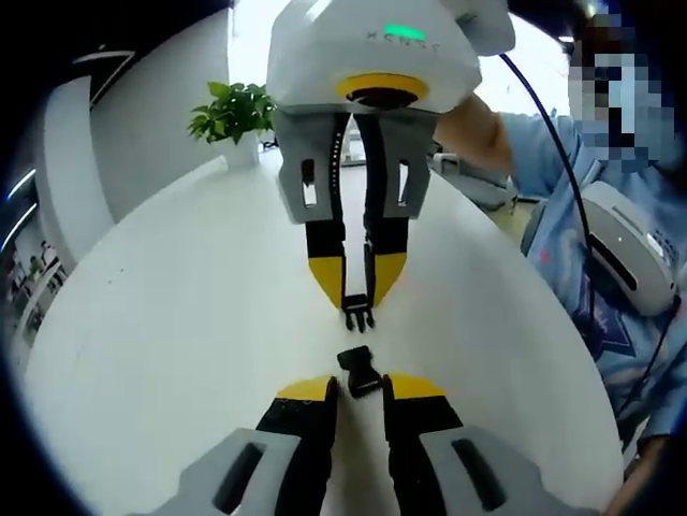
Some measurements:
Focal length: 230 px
Looking through the camera, pixel x=244, y=401 is about 0.11m away.
The scene depth at pixel x=177, y=381 is 0.11m.
The camera is separated from pixel x=198, y=433 by 0.09m.
The depth of pixel x=346, y=432 is 0.10m.
